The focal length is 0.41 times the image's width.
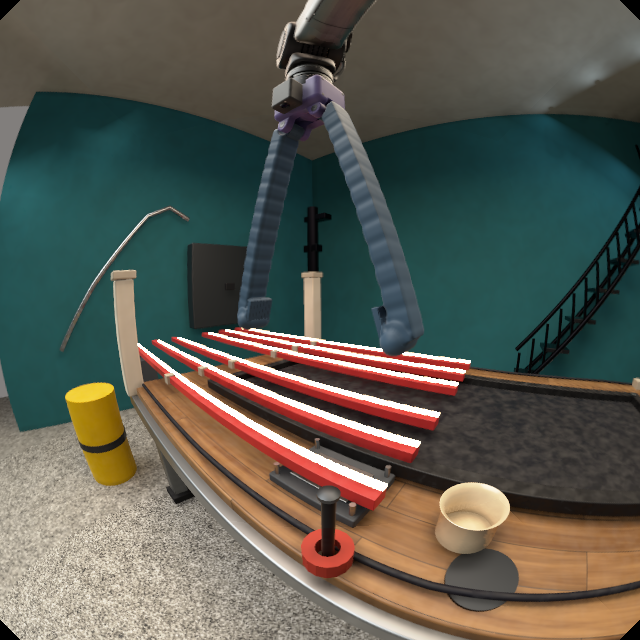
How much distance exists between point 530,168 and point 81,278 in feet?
19.77

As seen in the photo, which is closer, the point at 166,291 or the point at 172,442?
the point at 172,442

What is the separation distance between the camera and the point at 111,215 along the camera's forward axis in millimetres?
2342

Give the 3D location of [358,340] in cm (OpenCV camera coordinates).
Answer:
(69.9, 37.2, 475.4)

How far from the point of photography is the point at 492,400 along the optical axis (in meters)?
1.06

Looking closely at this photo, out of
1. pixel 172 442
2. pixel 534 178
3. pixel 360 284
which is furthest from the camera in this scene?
pixel 360 284

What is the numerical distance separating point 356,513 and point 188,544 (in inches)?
53.11

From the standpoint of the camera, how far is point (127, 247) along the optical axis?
101.63 inches

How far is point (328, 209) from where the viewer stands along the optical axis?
15.954ft

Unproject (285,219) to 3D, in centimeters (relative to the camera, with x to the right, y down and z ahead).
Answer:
(-63.4, -184.5, 459.0)

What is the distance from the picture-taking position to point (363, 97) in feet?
9.17

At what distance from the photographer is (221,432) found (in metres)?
0.94

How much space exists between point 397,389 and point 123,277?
5.386 feet

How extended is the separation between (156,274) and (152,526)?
285.9cm

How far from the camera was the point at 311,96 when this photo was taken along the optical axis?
222 millimetres

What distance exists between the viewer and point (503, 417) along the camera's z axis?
2.913ft

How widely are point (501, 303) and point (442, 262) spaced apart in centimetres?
108.2

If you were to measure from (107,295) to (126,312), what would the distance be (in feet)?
6.21

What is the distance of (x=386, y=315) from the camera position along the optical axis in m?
0.23

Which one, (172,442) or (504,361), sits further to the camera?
(504,361)

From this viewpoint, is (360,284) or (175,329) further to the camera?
(360,284)

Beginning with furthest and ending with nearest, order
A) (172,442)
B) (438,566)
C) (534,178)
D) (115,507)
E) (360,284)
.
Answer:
(360,284) → (534,178) → (115,507) → (172,442) → (438,566)

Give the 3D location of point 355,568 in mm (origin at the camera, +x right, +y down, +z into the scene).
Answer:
(73, 513, 371)
